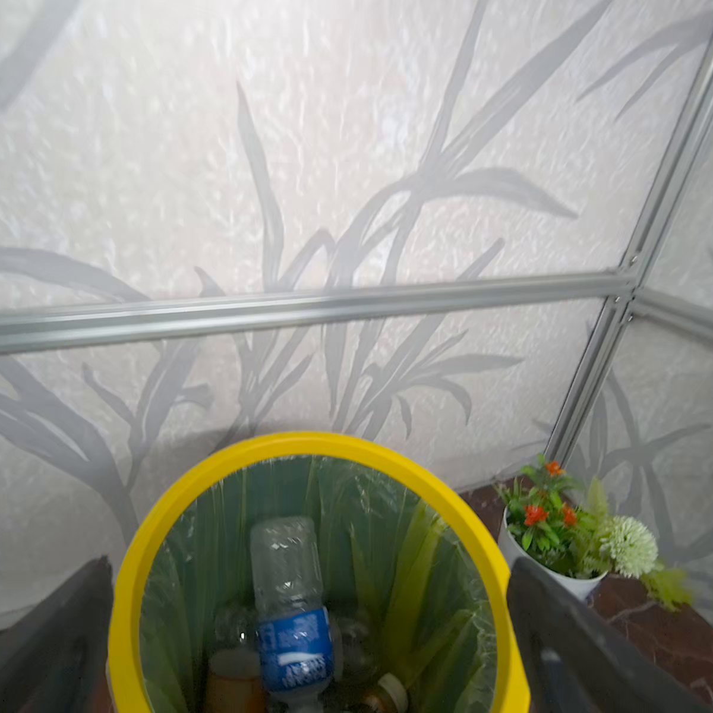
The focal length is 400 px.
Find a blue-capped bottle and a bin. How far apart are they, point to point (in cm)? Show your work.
Blue-capped bottle: pixel (297, 657), depth ≈ 35.0 cm
Bin: pixel (281, 449), depth ≈ 39.3 cm
Gap across the image ≈ 16.2 cm
Depth gap = 39.3 − 35.0 = 4.3 cm
Total distance = √(gap across the image² + depth gap²) = √(16.2² + 4.3²) = 16.8 cm
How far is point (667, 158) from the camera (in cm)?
59.4
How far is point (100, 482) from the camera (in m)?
0.516
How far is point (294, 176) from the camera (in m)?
0.434
